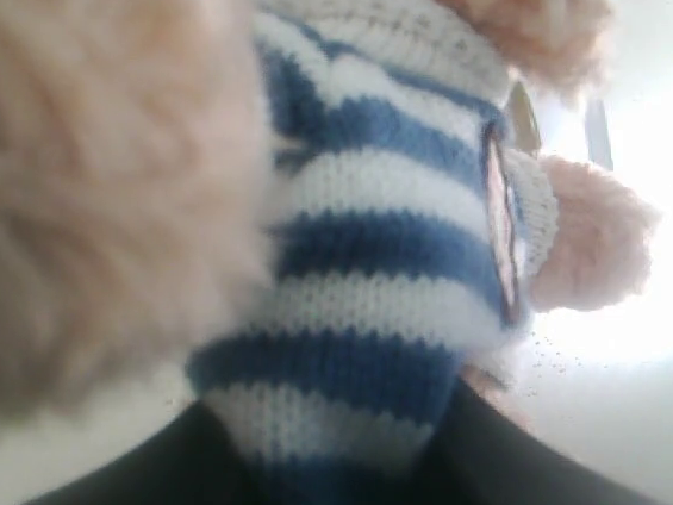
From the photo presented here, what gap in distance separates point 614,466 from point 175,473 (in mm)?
493

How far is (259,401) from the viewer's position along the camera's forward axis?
83 mm

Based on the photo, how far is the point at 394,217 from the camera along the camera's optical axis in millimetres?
85

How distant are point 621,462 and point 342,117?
19.62 inches

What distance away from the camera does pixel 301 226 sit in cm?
8.5

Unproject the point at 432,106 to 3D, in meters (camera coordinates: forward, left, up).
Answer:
(0.099, -0.016, 0.025)

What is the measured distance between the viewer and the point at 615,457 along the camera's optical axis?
0.48 metres

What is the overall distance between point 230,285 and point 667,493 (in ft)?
1.90

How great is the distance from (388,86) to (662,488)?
567mm

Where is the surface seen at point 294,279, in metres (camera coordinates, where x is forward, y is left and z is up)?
(0.085, 0.006, -0.004)

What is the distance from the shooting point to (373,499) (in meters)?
0.09

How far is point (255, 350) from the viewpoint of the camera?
0.09m

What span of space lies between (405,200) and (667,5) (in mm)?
995

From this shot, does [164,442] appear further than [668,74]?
No

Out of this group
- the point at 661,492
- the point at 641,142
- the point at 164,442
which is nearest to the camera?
the point at 164,442

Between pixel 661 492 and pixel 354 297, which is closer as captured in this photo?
pixel 354 297

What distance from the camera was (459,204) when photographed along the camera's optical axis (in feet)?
0.32

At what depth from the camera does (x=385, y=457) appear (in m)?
0.09

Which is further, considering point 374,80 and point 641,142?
point 641,142

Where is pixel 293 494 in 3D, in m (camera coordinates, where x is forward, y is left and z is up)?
(0.082, 0.006, -0.033)

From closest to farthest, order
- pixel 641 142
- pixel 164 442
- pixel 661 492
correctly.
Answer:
pixel 164 442, pixel 661 492, pixel 641 142

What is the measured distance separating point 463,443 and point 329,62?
59 mm

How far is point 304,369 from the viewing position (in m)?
0.08
